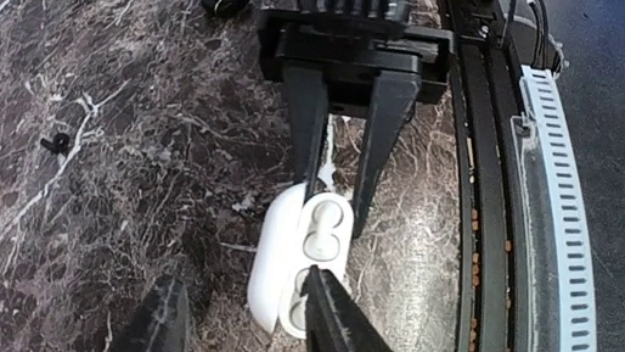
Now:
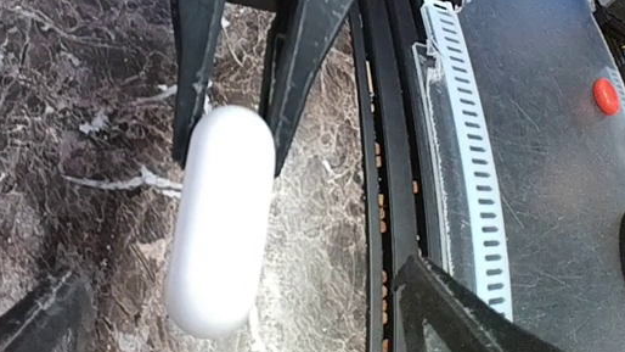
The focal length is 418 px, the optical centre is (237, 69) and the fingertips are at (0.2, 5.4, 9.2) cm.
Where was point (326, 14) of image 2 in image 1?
[387, 131]
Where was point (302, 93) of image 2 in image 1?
[372, 183]
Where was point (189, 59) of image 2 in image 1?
[300, 166]
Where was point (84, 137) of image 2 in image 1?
[236, 213]
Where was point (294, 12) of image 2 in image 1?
[368, 129]
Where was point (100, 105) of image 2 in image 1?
[248, 189]
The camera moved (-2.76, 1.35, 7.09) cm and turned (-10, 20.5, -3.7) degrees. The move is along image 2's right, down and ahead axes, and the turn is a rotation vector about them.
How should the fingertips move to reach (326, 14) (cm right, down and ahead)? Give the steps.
Same point in image 1: (387, 131)
Lens distortion: too large to triangulate
Depth ≈ 12.1 cm
Right of the camera = (x − centre x) × depth ÷ focal length = (326 − 237) × 12.1 ÷ 418 = 2.6 cm
Down from the camera = (y − centre y) × depth ÷ focal length = (14 − 69) × 12.1 ÷ 418 = -1.6 cm
Offset = (right, down, depth) − fingertips = (2.6, -1.6, 12.1) − (0.2, 5.4, 9.2) = (2.4, -7.0, 2.9) cm
Between the fingers? no
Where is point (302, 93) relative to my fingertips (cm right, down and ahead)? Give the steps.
Same point in image 1: (372, 183)
Lens distortion: too large to triangulate
Depth ≈ 12.1 cm
Right of the camera = (x − centre x) × depth ÷ focal length = (302 − 237) × 12.1 ÷ 418 = 1.9 cm
Down from the camera = (y − centre y) × depth ÷ focal length = (93 − 69) × 12.1 ÷ 418 = 0.7 cm
Offset = (right, down, depth) − fingertips = (1.9, 0.7, 12.1) − (0.2, 5.4, 9.2) = (1.7, -4.7, 2.9) cm
Between the fingers? no
